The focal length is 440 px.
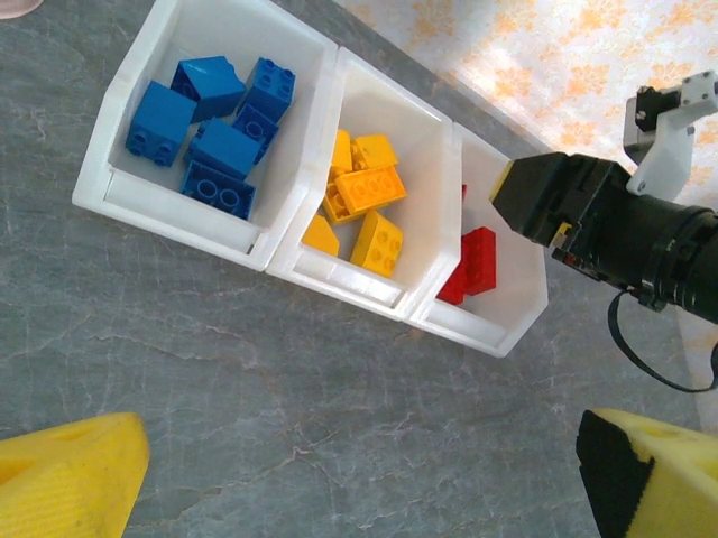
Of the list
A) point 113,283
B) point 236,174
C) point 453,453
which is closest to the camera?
point 113,283

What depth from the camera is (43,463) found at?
70 millimetres

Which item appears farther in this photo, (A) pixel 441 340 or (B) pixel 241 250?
(A) pixel 441 340

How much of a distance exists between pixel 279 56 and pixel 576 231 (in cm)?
25.2

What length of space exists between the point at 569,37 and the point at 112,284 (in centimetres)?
55.9

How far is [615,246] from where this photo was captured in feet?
0.888

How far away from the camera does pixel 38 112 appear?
27.9cm

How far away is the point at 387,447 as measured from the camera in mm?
343

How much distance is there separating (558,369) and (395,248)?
27.2 centimetres

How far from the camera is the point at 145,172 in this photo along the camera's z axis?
0.988ft

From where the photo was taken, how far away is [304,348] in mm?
331

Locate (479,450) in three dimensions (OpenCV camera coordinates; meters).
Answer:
(0.113, 0.162, 0.395)

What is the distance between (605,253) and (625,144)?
0.076 metres

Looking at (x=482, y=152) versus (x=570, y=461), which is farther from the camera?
(x=570, y=461)

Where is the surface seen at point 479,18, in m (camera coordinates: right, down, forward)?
(0.149, -0.297, 0.516)

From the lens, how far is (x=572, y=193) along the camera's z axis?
27.8 cm

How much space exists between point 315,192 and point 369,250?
0.087 meters

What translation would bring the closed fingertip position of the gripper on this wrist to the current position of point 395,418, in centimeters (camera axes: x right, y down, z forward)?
(3.3, 8.5, 26.2)

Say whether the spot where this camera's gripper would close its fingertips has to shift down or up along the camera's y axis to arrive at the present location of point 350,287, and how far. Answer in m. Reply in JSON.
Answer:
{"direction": "up", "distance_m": 0.022}

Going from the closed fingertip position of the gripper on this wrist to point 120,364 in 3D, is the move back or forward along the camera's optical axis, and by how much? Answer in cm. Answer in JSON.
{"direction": "forward", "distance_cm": 16.7}

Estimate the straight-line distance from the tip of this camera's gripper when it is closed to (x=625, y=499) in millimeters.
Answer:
50

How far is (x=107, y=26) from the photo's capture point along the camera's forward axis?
0.325m

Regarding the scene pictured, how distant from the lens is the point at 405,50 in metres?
0.546

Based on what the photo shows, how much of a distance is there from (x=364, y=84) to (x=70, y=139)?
218 mm

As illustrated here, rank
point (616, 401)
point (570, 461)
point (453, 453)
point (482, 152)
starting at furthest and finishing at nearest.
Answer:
1. point (616, 401)
2. point (570, 461)
3. point (482, 152)
4. point (453, 453)

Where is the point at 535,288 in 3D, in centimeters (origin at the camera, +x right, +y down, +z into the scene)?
(16.3, 1.7, 39.5)

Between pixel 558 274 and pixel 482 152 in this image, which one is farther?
pixel 558 274
